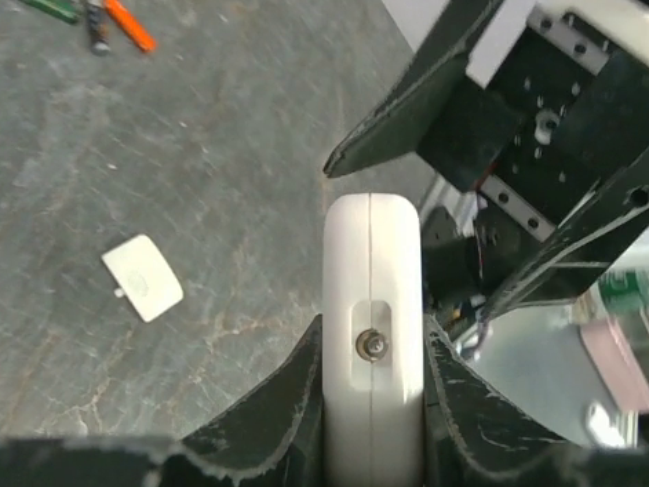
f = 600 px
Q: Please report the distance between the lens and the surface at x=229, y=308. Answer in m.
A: around 0.43 metres
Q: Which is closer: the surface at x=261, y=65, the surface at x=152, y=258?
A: the surface at x=152, y=258
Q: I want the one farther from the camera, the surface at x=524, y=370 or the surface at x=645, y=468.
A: the surface at x=524, y=370
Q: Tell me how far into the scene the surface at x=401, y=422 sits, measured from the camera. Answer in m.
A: around 0.10 metres
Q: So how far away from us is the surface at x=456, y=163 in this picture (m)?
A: around 0.30 metres
